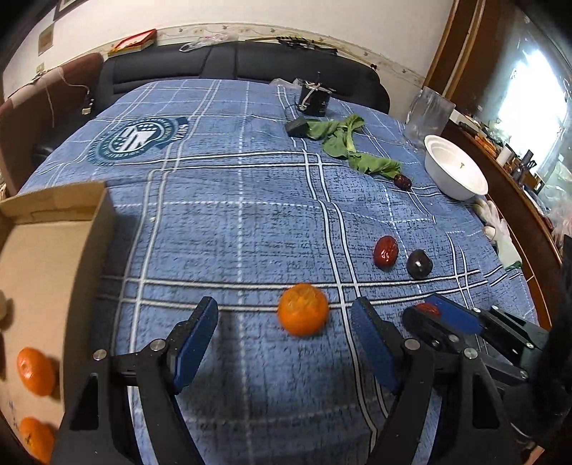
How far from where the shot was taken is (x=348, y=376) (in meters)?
0.117

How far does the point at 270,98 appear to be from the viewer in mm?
387

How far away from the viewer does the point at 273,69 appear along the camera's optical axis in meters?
0.879

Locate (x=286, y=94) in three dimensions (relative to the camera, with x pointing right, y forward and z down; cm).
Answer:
(0.5, 41.8, -32.8)

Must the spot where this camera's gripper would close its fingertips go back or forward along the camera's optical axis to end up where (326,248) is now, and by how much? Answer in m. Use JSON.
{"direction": "forward", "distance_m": 0.044}

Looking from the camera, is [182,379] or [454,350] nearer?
[182,379]

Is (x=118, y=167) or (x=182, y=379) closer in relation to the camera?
(x=182, y=379)

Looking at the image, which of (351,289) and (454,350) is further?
(351,289)

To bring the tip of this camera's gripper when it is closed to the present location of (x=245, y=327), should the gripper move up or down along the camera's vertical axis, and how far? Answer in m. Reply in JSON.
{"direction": "down", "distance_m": 0.018}

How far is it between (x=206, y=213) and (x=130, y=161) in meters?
0.138

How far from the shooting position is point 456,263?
0.192 m

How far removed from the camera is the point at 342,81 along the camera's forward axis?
939mm

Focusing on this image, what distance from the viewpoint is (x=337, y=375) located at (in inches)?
4.59

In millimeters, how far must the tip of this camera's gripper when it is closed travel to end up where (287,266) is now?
32

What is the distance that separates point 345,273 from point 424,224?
0.397ft

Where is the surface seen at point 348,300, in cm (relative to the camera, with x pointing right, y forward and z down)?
(4.6, 15.1, 4.4)

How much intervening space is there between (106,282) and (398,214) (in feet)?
0.897

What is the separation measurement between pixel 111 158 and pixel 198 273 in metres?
0.206

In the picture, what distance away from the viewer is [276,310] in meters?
0.137

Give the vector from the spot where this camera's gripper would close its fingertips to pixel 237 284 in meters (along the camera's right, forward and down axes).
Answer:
(-0.031, 0.012, -0.006)

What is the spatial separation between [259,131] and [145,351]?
0.286m

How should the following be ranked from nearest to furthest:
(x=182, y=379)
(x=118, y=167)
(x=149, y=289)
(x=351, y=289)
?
1. (x=182, y=379)
2. (x=149, y=289)
3. (x=351, y=289)
4. (x=118, y=167)

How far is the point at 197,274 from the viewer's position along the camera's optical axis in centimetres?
14.0

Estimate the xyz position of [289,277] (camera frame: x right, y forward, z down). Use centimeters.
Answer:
(0.3, 15.3, 2.6)

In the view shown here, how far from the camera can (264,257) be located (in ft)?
0.525

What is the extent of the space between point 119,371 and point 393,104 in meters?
1.709

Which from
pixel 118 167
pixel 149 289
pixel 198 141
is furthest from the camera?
pixel 198 141
